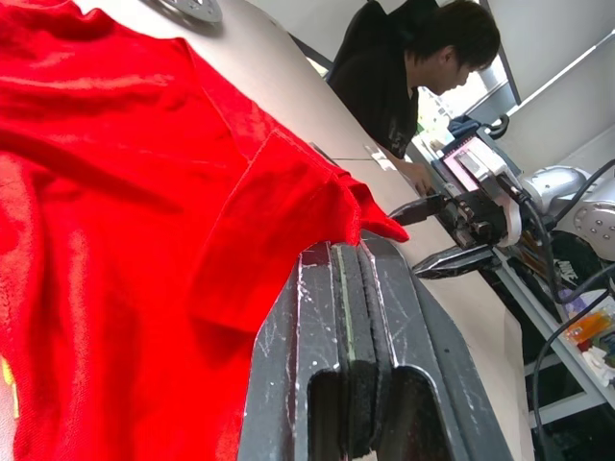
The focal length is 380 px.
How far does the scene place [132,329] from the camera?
0.158 meters

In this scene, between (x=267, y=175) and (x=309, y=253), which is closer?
(x=309, y=253)

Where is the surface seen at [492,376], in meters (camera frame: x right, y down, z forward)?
(0.204, 0.165, 0.414)

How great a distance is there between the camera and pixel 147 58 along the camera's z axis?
0.315 m

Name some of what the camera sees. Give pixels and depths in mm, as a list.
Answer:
- person (405, 68): 1047 mm

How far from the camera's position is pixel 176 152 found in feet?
0.864

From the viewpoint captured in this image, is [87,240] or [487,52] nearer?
[87,240]

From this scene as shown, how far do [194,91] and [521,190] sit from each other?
0.304 meters

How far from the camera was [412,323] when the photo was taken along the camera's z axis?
64 millimetres

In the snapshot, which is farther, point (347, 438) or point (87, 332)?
point (87, 332)

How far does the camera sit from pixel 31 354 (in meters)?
0.124

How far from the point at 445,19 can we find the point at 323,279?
1.091m

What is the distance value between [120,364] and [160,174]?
4.93 inches

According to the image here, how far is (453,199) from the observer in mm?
375

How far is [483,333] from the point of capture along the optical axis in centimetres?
47.8

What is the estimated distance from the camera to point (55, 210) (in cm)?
16.7

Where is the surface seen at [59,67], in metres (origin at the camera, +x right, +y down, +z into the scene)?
(-0.154, -0.099, 0.229)

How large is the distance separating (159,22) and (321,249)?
409mm
